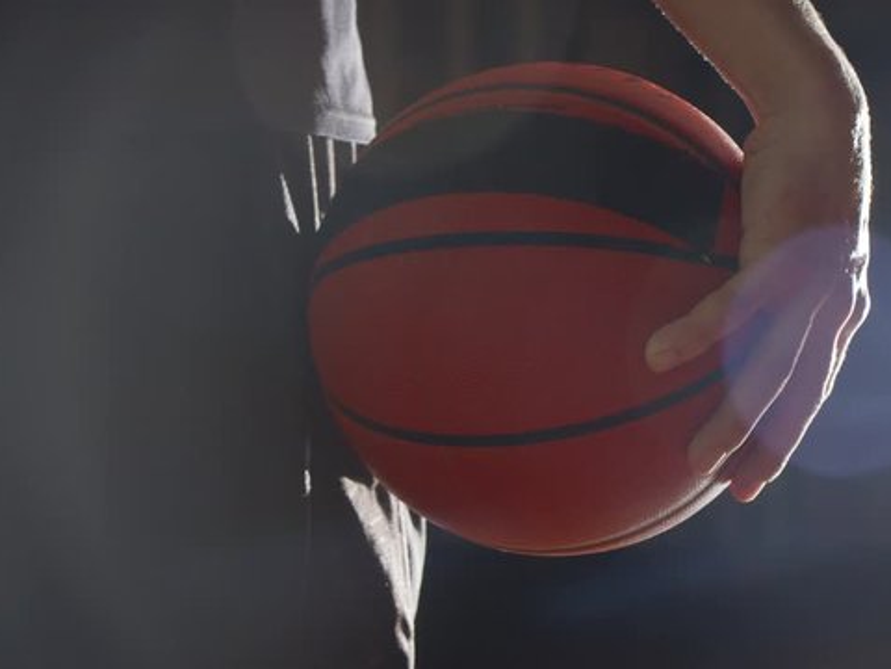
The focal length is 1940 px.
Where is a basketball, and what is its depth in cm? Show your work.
Position in the image: (528, 305)
Edge pixels: (502, 547), (557, 64)
Span in pixels = √((557 − 502)² + (547 − 64)²) = 486 px
True span ≈ 24.0 cm
Distance = focal length × true span / span in pixels = 1940 × 24.0 / 486 = 95.8 cm
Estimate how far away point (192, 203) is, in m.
0.973
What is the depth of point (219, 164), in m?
0.982
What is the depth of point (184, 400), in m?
0.971
